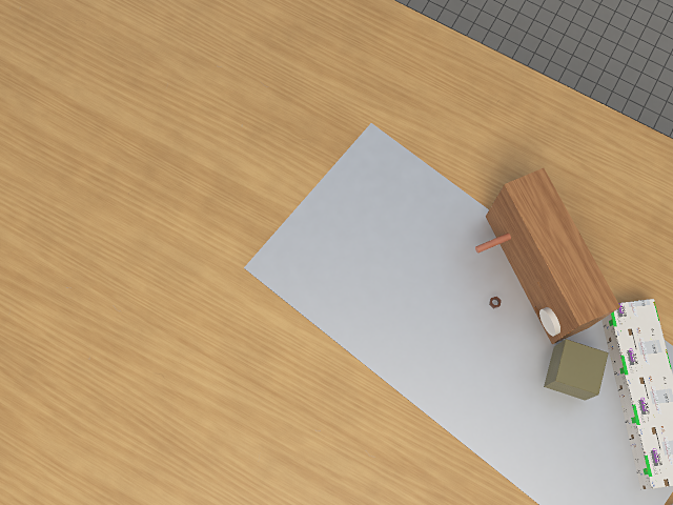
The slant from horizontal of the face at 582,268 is 0°.
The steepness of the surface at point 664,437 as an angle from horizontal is 0°.
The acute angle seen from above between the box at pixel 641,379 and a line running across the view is 82°.
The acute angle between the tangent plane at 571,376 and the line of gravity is 90°.
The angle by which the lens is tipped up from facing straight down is 17°.
